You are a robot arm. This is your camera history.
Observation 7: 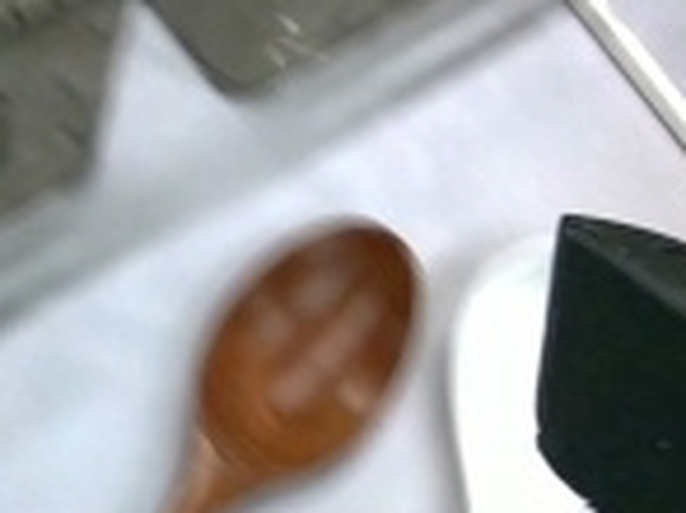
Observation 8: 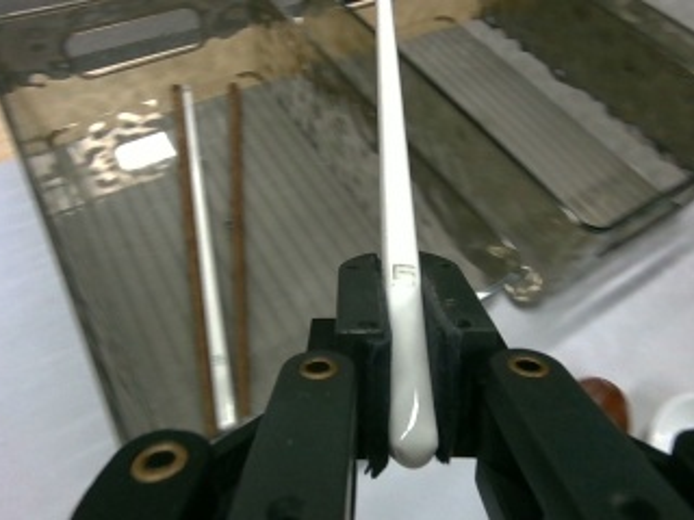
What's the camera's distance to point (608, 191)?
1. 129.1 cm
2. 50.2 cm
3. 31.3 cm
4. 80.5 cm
3.
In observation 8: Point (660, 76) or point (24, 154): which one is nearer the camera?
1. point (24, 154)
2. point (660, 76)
1.
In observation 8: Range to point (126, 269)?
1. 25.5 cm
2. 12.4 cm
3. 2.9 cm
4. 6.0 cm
1.
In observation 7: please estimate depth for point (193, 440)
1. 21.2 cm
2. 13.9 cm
1.
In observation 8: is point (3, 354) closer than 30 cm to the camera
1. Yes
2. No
1.
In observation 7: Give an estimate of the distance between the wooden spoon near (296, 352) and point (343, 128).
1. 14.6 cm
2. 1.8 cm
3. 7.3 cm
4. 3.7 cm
3.
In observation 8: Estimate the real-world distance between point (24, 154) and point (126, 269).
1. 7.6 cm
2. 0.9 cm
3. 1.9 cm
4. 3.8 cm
1.
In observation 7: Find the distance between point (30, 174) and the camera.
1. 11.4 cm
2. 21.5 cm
2.
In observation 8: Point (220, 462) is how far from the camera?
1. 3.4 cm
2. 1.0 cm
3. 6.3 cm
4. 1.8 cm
3.
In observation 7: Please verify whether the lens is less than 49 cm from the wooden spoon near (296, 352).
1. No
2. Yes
2.
